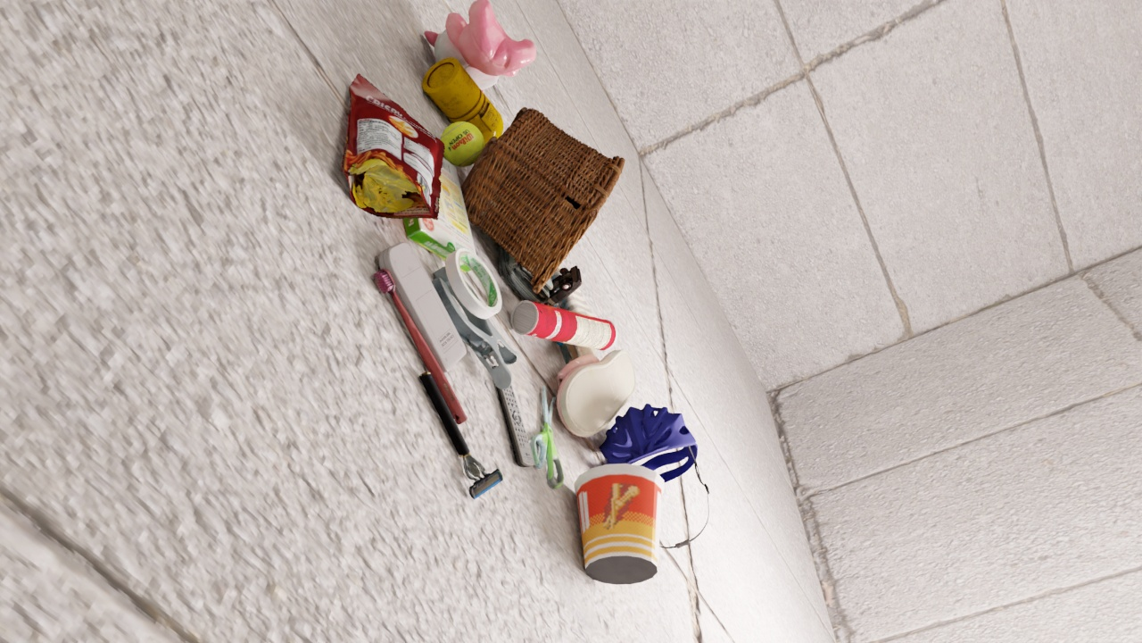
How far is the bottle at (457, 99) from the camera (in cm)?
130.3
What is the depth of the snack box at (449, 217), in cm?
107.3
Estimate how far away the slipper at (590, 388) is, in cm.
129.8
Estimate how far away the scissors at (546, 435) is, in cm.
113.3
